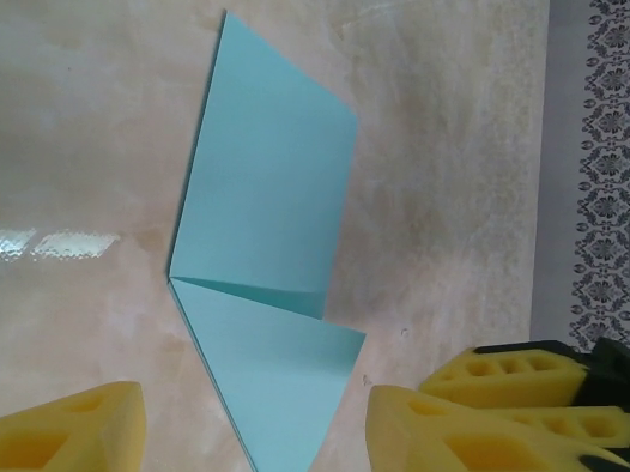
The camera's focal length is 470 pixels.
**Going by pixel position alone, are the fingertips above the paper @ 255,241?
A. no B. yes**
A. no

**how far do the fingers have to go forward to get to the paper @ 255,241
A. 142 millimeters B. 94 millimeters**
B. 94 millimeters

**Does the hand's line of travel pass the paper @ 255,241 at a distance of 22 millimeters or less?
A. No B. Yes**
B. Yes

